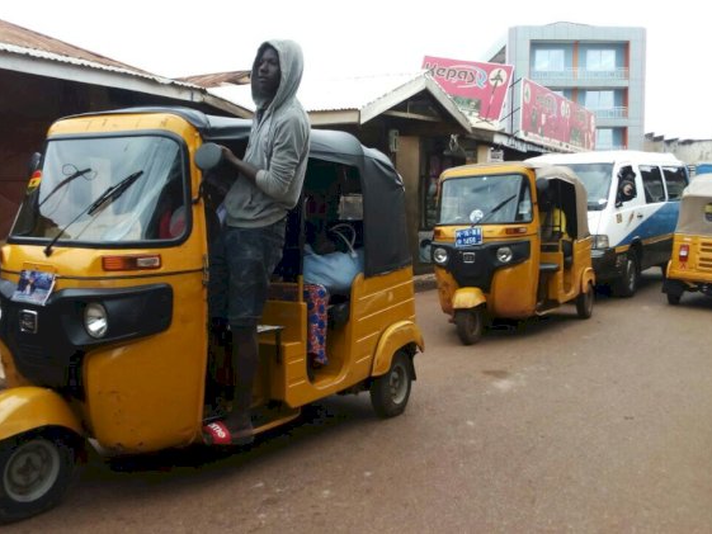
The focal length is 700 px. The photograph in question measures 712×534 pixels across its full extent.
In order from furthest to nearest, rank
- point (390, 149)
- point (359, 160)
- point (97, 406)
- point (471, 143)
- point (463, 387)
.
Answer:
point (471, 143), point (390, 149), point (463, 387), point (359, 160), point (97, 406)

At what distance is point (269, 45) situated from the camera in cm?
407

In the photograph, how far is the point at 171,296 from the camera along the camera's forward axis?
143 inches

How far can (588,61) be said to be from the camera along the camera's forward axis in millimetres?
54355

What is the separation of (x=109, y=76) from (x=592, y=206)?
25.0 feet

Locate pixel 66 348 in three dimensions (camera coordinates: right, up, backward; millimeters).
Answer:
(-1384, -388, -3400)

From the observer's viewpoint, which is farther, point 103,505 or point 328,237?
point 328,237

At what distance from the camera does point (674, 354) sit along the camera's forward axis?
24.7 feet

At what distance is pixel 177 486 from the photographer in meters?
4.01

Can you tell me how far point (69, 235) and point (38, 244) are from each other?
0.18 meters

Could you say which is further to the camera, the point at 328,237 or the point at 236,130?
the point at 328,237

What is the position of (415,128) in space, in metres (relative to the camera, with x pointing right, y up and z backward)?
(1.23, 2.86, -14.53)

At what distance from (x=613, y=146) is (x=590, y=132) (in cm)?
2759

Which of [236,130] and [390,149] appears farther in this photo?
[390,149]

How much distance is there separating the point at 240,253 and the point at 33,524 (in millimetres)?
1697

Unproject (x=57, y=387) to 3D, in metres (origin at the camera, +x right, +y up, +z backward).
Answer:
(-1.52, -0.62, -3.63)

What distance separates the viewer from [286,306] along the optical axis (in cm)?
456

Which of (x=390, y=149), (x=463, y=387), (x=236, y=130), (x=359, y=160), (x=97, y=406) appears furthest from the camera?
(x=390, y=149)

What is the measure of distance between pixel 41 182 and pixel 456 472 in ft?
9.68

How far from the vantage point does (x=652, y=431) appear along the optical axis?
498 centimetres

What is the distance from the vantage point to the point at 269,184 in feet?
12.7

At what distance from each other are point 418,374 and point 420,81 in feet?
24.2

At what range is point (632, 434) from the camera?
493cm
